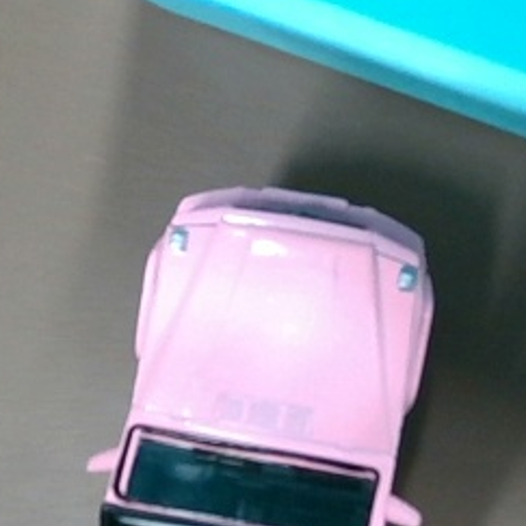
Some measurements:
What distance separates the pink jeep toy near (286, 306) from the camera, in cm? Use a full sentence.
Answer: In camera coordinates, the pink jeep toy near (286, 306) has a depth of 13.5 centimetres.
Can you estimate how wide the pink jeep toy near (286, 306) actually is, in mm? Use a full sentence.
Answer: The true width of the pink jeep toy near (286, 306) is 47 millimetres.
